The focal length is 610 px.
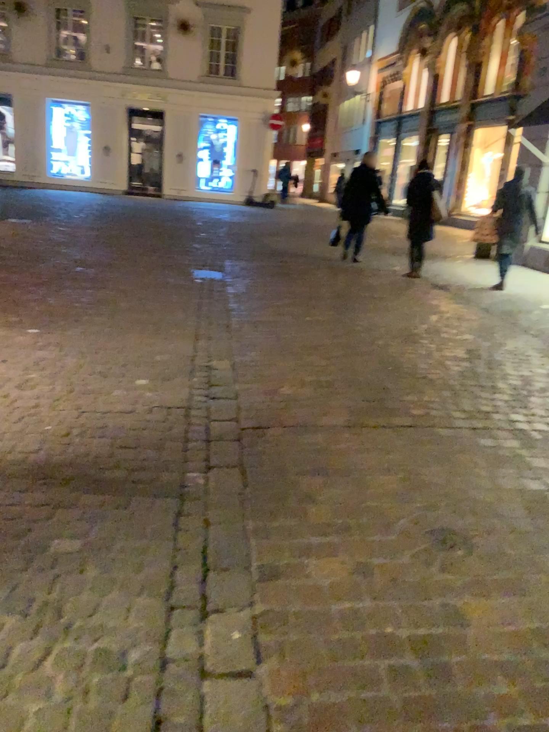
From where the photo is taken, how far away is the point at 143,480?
99.1 inches

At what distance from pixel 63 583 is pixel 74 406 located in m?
1.41

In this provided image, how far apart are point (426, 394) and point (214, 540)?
2.03m

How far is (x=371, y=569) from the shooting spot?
2.07 m

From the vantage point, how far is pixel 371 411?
342 centimetres

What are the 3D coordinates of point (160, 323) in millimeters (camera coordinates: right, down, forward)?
(-904, -278, 4848)

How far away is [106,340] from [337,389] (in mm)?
1684

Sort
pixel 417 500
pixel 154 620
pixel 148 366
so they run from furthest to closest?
pixel 148 366, pixel 417 500, pixel 154 620

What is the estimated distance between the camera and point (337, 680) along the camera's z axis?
1608mm

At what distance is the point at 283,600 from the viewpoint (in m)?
1.89

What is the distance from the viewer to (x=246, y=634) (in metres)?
1.75

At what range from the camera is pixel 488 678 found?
1.65 metres

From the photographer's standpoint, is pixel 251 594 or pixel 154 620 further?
pixel 251 594

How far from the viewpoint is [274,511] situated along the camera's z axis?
2.37 meters

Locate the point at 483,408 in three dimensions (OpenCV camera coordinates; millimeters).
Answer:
(1266, 307, 3668)

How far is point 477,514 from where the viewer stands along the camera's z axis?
2463 mm

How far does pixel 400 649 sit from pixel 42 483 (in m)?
1.48

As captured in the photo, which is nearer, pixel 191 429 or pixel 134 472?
pixel 134 472

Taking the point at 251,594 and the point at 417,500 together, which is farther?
the point at 417,500

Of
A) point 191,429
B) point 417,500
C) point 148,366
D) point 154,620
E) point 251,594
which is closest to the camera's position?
point 154,620

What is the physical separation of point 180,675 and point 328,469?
50.7 inches

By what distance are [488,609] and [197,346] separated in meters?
2.89

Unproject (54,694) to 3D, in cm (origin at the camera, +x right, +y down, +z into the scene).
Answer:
(-53, 82, 148)
